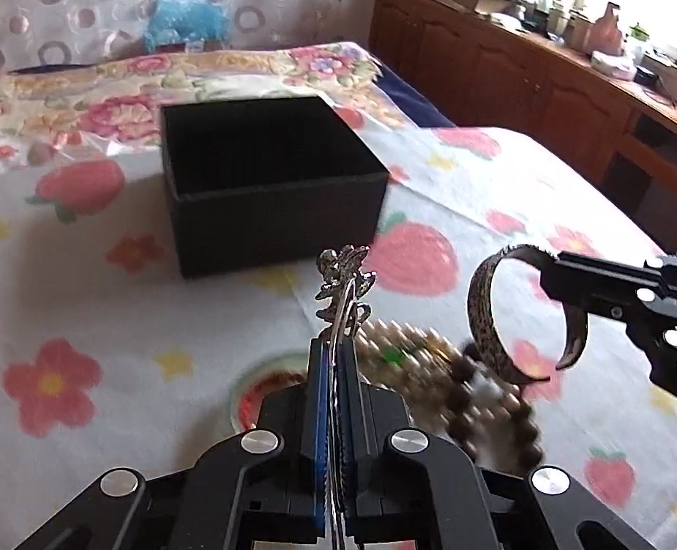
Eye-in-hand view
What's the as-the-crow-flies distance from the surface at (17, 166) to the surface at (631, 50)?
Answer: A string stretched from the surface at (17, 166) to the surface at (631, 50) would measure 1905 mm.
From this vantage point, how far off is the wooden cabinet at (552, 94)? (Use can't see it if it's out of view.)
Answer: The depth of the wooden cabinet at (552, 94) is 1308 mm.
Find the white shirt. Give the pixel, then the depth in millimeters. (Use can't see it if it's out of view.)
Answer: can't see it
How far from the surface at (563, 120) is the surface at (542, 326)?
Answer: The segment joining the surface at (542, 326) and the surface at (563, 120) has a length of 1319 mm.
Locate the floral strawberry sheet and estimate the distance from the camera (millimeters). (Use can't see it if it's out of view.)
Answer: (5, 313), 206 mm
